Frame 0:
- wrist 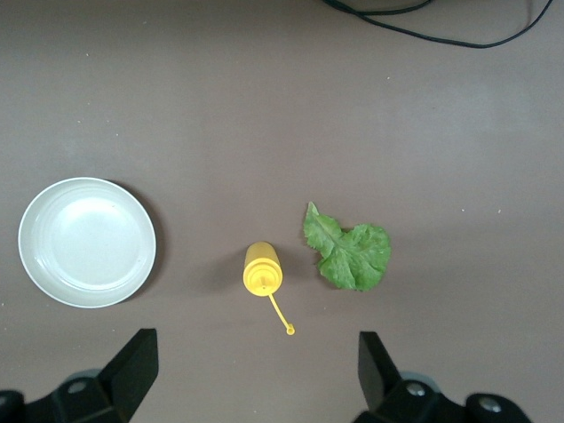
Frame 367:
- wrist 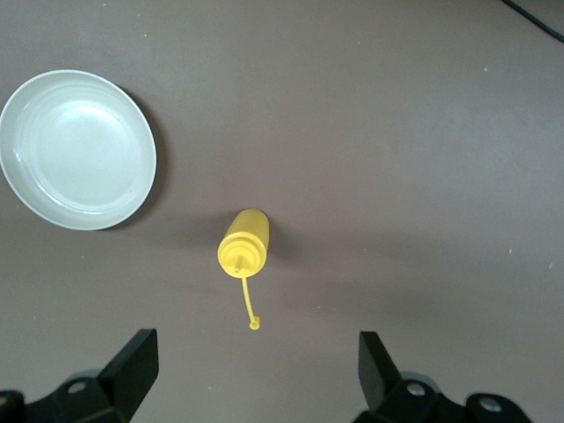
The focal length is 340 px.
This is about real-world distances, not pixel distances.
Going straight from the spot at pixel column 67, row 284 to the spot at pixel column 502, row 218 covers 24.6 in.
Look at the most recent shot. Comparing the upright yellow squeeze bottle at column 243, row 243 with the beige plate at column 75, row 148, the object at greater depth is the beige plate.
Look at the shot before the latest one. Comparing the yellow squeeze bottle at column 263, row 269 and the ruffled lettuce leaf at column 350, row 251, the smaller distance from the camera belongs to the yellow squeeze bottle.
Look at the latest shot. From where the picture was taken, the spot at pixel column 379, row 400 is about 4.5 in away.
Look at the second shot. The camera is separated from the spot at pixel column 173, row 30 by 16.8 in.
